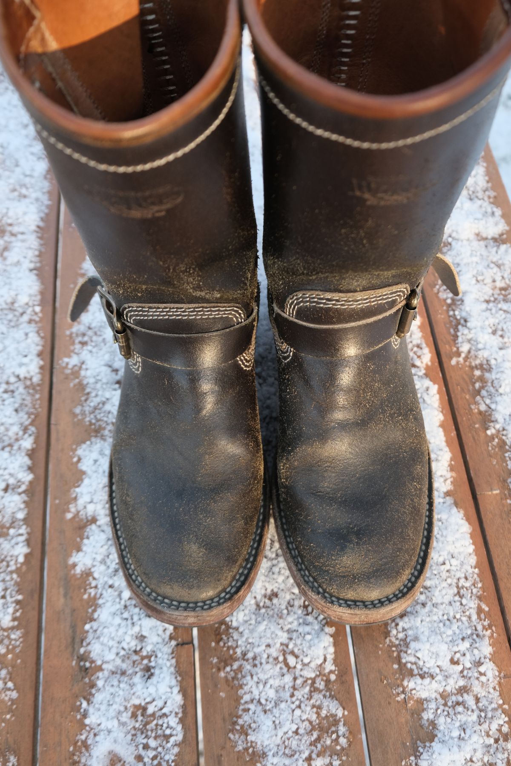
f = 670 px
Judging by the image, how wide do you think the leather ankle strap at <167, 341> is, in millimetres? 21 mm
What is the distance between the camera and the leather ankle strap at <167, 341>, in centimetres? 42.6 cm
